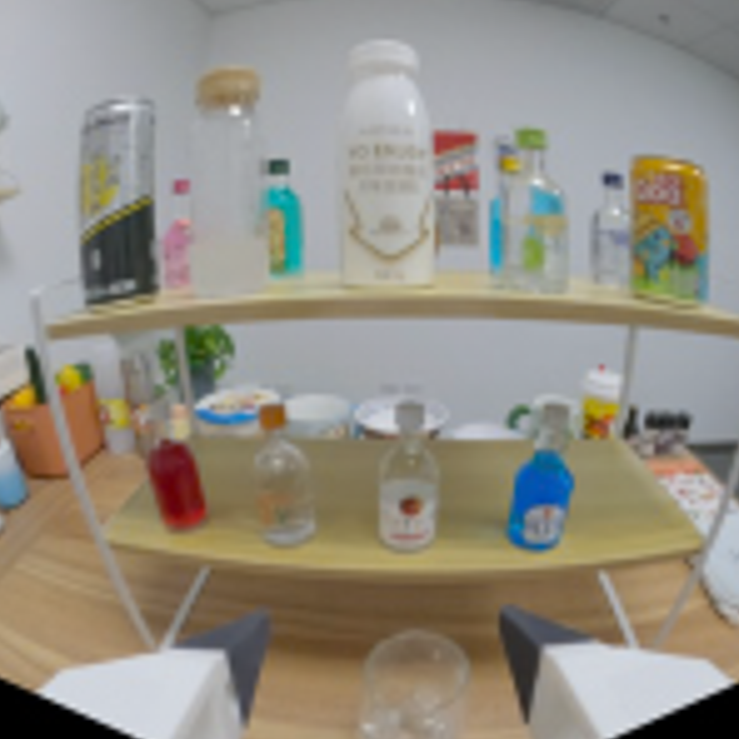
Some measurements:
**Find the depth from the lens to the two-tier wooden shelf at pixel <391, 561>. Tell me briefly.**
About 10.4 inches.

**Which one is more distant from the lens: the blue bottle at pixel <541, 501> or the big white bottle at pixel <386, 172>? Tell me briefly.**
My answer is the blue bottle.

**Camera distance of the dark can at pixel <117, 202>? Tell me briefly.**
8.7 inches or so.

